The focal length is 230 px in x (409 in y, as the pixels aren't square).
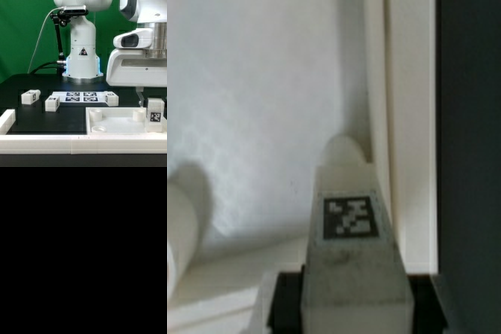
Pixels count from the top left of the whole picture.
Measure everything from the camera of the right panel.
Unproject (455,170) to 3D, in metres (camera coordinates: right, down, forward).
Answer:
(0.077, 0.002, 0.153)

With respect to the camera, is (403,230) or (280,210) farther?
(280,210)

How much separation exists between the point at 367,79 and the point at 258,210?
0.272ft

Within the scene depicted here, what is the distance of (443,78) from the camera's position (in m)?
0.142

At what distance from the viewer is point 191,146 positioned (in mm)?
144

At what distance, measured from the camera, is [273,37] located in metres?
0.134

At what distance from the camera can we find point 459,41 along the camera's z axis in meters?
0.139

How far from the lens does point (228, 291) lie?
0.137 m

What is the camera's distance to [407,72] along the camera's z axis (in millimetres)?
113

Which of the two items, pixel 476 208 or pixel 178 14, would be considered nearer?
pixel 178 14

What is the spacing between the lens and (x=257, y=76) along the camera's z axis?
137mm

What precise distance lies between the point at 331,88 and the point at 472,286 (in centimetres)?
12.8

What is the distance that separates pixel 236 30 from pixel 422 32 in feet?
0.325

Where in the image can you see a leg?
[349, 202]

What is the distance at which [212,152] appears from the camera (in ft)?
0.476

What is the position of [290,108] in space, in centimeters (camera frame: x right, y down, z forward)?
(-2.8, -1.9, 14.1)

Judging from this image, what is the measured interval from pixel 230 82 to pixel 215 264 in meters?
0.069

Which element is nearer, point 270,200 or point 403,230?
point 403,230
